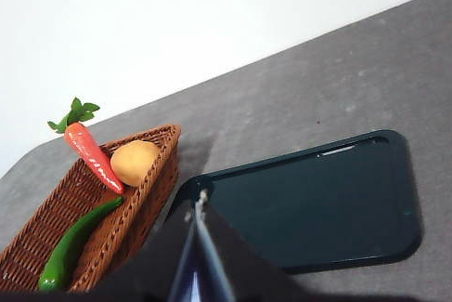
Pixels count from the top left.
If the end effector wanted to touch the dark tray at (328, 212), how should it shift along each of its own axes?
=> right: 12.0 centimeters; down: 13.6 centimeters; forward: 22.5 centimeters
